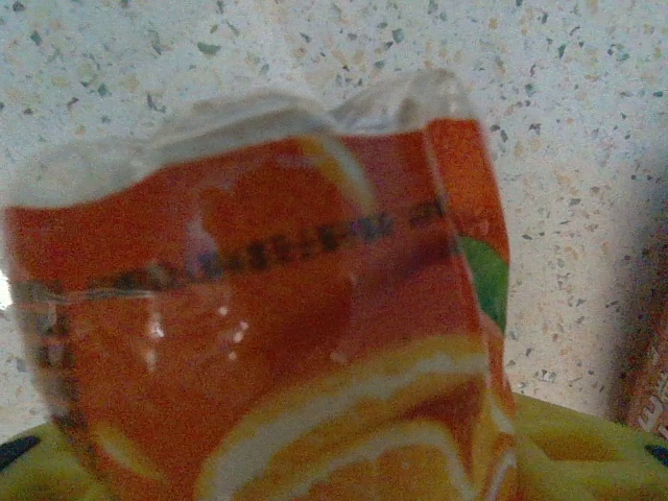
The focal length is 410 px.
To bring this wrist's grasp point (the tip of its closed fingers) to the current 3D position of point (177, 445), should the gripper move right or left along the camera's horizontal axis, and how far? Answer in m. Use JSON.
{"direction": "left", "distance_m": 0.023}

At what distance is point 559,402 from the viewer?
0.119m

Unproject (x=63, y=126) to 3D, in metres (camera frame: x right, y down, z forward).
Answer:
(-0.053, -0.024, 0.079)

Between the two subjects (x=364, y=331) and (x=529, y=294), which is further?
(x=529, y=294)

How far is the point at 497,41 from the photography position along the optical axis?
0.097 meters

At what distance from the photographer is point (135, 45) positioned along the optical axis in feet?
0.261

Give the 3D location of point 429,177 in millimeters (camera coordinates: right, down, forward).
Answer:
(20, -15, 86)

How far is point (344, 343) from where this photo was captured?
0.060 m

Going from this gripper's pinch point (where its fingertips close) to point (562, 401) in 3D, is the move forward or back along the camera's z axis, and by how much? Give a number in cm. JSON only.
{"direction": "forward", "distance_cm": 2.6}

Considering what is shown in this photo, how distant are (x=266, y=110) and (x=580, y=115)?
0.082 metres

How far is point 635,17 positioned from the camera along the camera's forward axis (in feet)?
0.342

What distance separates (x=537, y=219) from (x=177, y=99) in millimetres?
92

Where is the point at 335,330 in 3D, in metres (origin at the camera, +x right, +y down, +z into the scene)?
(0.000, 0.012, 0.061)

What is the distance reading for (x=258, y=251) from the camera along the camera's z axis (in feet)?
0.212

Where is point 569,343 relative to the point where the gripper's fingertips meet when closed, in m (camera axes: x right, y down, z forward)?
(0.067, -0.007, 0.023)

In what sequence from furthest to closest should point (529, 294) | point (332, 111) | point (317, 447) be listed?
point (529, 294), point (332, 111), point (317, 447)

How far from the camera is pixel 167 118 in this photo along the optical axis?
83 mm

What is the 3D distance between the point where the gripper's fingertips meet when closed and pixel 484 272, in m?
0.048

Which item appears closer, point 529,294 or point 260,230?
point 260,230

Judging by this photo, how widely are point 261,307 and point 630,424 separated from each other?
126 mm

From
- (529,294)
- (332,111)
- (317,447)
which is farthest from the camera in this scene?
(529,294)

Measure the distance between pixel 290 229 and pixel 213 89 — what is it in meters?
0.039

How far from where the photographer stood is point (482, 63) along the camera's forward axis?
0.318 ft

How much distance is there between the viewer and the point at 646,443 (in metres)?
0.062

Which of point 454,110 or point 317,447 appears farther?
point 454,110

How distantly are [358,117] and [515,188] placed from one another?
0.046m

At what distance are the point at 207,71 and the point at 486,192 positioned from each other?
0.071 metres
